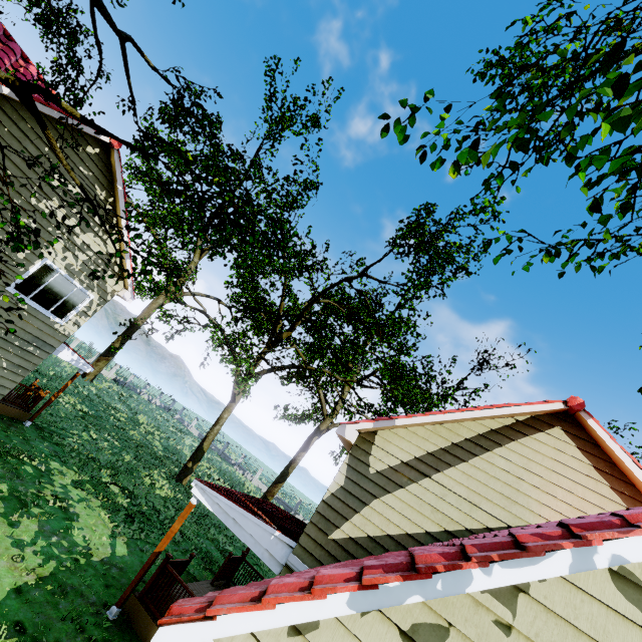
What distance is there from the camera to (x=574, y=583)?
248cm

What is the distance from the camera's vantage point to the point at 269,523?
780cm

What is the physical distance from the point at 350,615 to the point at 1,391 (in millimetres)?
13242

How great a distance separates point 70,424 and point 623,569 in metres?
21.5

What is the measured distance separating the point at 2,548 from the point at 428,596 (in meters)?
9.60

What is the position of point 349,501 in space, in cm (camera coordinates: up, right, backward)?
(-422, 67, -752)

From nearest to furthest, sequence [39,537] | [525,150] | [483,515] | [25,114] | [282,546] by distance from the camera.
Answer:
[525,150], [483,515], [282,546], [39,537], [25,114]

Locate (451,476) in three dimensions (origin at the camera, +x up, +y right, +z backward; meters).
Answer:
(-3.57, 2.99, -7.34)

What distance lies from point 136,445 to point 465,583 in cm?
2445

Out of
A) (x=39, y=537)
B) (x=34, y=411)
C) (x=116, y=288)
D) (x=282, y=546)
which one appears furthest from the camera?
(x=34, y=411)

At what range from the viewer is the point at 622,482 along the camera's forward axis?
6664mm

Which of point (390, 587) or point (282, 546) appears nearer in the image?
point (390, 587)

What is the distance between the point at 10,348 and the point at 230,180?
10.4m

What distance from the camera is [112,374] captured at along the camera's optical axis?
40000 millimetres

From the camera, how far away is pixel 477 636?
7.99ft

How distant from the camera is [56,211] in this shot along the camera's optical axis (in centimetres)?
996

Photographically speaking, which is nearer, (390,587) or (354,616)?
(390,587)

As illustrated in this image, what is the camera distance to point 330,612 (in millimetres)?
2469

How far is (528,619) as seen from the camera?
2434mm

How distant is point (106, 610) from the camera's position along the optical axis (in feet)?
24.4

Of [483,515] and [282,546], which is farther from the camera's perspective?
[282,546]

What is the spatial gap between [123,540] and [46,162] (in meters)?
11.9

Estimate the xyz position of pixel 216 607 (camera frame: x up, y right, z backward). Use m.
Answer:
(-2.37, -0.87, -2.65)
